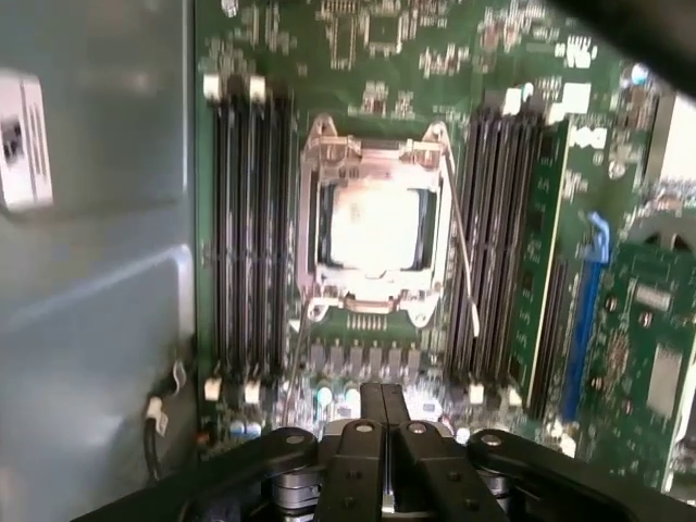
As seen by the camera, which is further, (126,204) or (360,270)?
(360,270)

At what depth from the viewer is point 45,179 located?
0.11m

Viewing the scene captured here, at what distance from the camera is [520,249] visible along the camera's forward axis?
0.22 meters

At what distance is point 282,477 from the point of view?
0.10 meters

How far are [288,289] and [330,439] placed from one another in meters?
0.12

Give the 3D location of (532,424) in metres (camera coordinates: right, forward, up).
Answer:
(0.104, 0.243, -0.090)

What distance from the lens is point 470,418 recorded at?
240 millimetres

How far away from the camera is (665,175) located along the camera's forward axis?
0.20 meters

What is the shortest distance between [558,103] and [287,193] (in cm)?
13.9

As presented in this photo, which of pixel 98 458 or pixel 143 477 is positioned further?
pixel 143 477

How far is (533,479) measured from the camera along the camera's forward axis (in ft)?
0.31

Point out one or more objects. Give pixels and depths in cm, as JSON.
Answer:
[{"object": "green motherboard", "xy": [381, 56], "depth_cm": 20.2}, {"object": "cpu", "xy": [375, 223], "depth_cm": 21.0}]

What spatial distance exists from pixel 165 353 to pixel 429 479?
0.513ft

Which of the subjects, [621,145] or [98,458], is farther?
[621,145]

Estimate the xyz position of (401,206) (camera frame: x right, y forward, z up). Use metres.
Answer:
(0.026, 0.209, 0.029)

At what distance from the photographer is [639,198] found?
0.22 meters

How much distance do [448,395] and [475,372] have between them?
0.02 m

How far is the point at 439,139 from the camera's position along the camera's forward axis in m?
0.21
